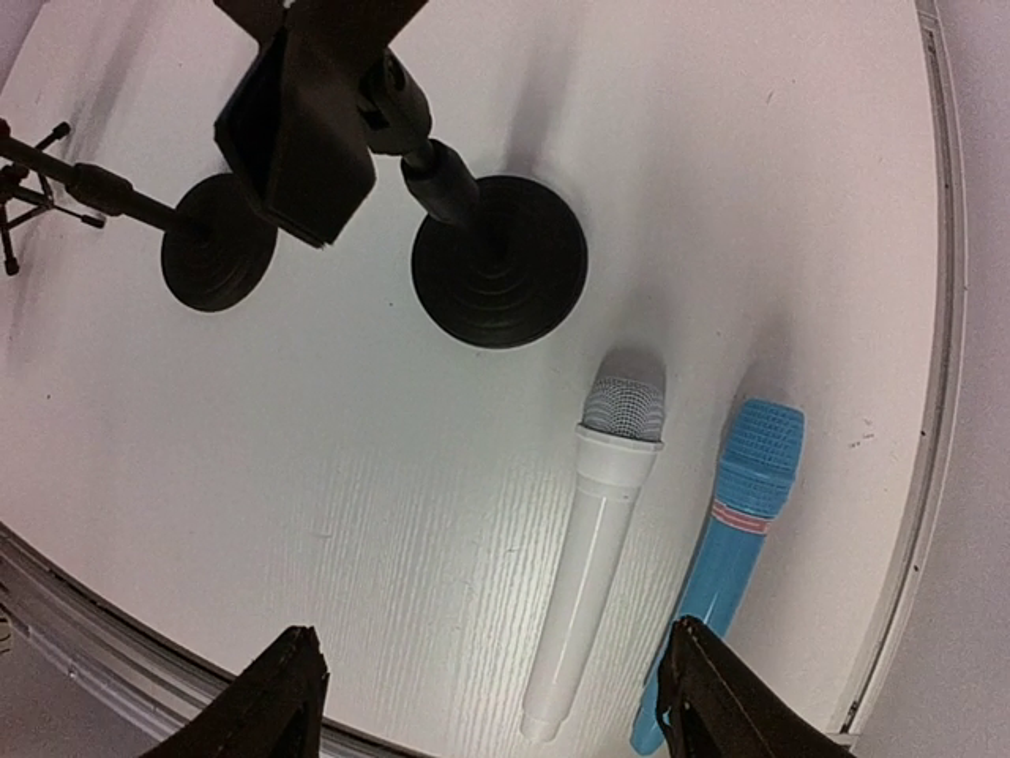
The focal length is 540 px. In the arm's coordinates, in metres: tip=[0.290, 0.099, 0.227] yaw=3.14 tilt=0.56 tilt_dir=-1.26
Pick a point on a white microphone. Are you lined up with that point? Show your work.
White microphone: at (600, 539)
Going straight down, the gripper lands at: (565, 490)
Gap right in the picture ≈ 0.021 m
Gap up in the picture ≈ -0.022 m
Picture right, in the arm's axes = (cos(yaw), sin(yaw)) = (cos(3.14), sin(3.14)) = (-1.000, 0.002)
Picture up, in the arm's axes = (-sin(yaw), cos(yaw)) = (-0.002, -1.000)
Move = gap right × picture right + gap up × picture up = 0.021 × (-1.000, 0.002) + (-0.022) × (-0.002, -1.000) = (-0.021, 0.022) m
Goal = tip + move = (0.290, 0.099) + (-0.021, 0.022) = (0.269, 0.121) m
Length of the move = √((-0.021)² + 0.022²) = 0.030 m
Lined up (within 0.02 m)? 0.030 ≥ 0.02, so no
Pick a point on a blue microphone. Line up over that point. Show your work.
Blue microphone: at (734, 539)
Going straight down, the gripper lands at: (565, 490)
Gap right in the picture ≈ 0.096 m
Gap up in the picture ≈ -0.025 m
Picture right, in the arm's axes = (cos(yaw), sin(yaw)) = (cos(3.14), sin(3.14)) = (-1.000, 0.002)
Picture up, in the arm's axes = (-sin(yaw), cos(yaw)) = (-0.002, -1.000)
Move = gap right × picture right + gap up × picture up = 0.096 × (-1.000, 0.002) + (-0.025) × (-0.002, -1.000) = (-0.096, 0.025) m
Goal = tip + move = (0.290, 0.099) + (-0.096, 0.025) = (0.194, 0.124) m
Length of the move = √((-0.096)² + 0.025²) = 0.099 m
Lined up to begin with (within 0.02 m)? 0.099 ≥ 0.02, so no
